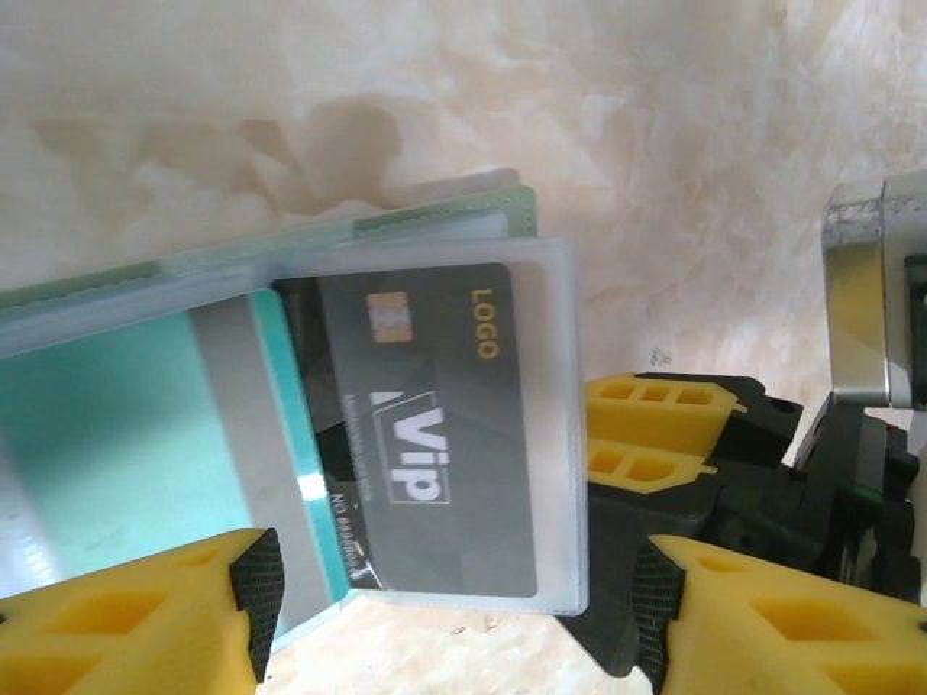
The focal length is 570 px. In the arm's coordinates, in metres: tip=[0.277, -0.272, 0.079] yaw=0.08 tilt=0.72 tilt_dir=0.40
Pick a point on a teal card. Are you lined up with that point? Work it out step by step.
Teal card: at (116, 448)
Where the gripper would land if lowered vertically: (305, 450)
Error right in the image ≈ -0.038 m
Error up in the image ≈ 0.010 m
Image right, in the arm's axes = (cos(yaw), sin(yaw)) = (cos(0.08), sin(0.08)) = (0.997, 0.080)
Image up, in the arm's axes = (-sin(yaw), cos(yaw)) = (-0.080, 0.997)
Move = error right × image right + error up × image up = -0.038 × (0.997, 0.080) + 0.010 × (-0.080, 0.997) = (-0.039, 0.007) m
New position = tip + move = (0.277, -0.272) + (-0.039, 0.007) = (0.238, -0.265) m
Length of the move = √((-0.039)² + 0.007²) = 0.040 m
Lined up (within 0.02 m)? 0.040 ≥ 0.02, so no
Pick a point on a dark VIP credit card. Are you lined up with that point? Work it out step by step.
Dark VIP credit card: at (435, 420)
Where the gripper would land if lowered vertically: (305, 450)
Error right in the image ≈ 0.019 m
Error up in the image ≈ 0.011 m
Image right, in the arm's axes = (cos(yaw), sin(yaw)) = (cos(0.08), sin(0.08)) = (0.997, 0.080)
Image up, in the arm's axes = (-sin(yaw), cos(yaw)) = (-0.080, 0.997)
Move = error right × image right + error up × image up = 0.019 × (0.997, 0.080) + 0.011 × (-0.080, 0.997) = (0.018, 0.012) m
New position = tip + move = (0.277, -0.272) + (0.018, 0.012) = (0.295, -0.260) m
Length of the move = √(0.018² + 0.012²) = 0.022 m
Lined up (within 0.02 m)? 0.022 ≥ 0.02, so no
